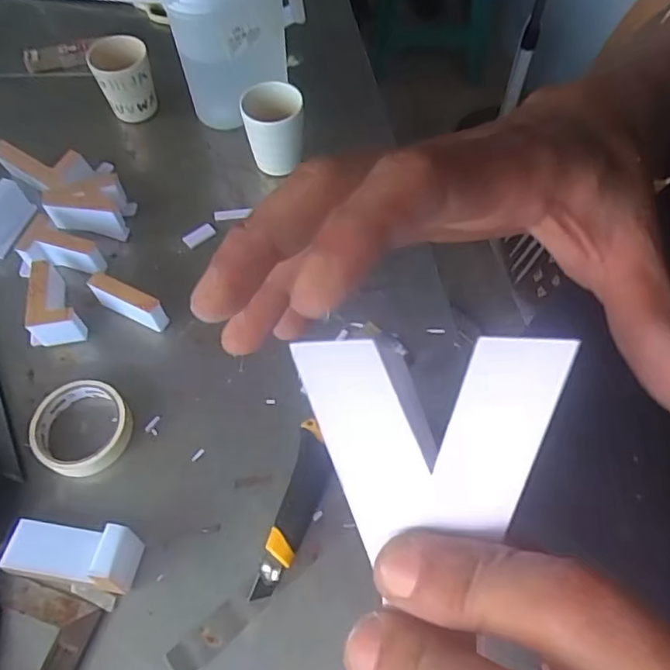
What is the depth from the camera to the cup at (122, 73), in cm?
78.1
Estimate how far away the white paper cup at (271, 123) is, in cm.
71.0
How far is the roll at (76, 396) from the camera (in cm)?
56.7
